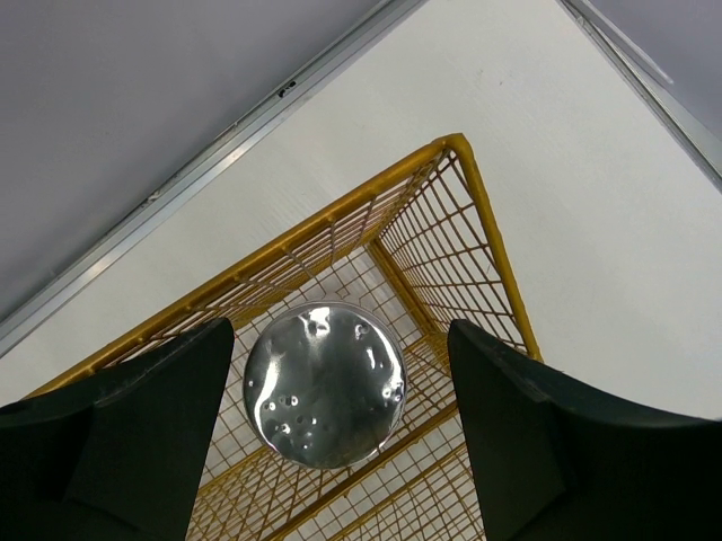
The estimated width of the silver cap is 0.06 metres.
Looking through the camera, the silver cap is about 0.15 metres away.
